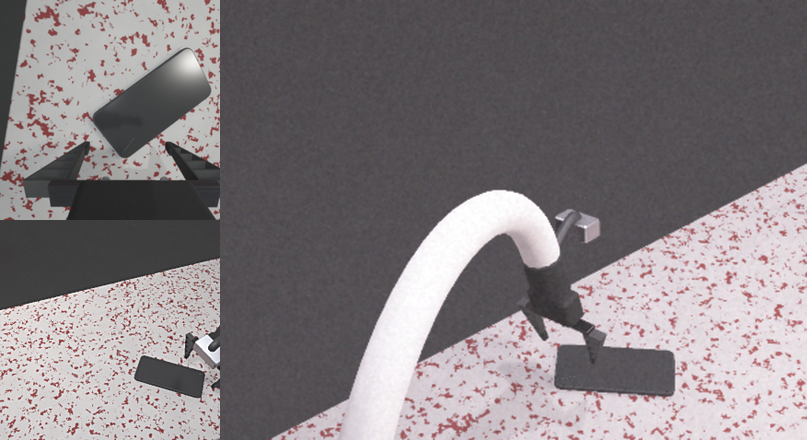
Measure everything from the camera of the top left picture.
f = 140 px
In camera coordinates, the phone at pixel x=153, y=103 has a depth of 17.7 centimetres.
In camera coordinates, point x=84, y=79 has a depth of 17.0 centimetres.
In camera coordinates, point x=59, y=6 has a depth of 15.5 centimetres.
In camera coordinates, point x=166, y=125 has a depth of 18.3 centimetres.
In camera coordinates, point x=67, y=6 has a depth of 15.6 centimetres.
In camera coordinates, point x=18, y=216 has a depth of 18.7 centimetres.
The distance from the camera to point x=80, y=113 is 17.6 centimetres.
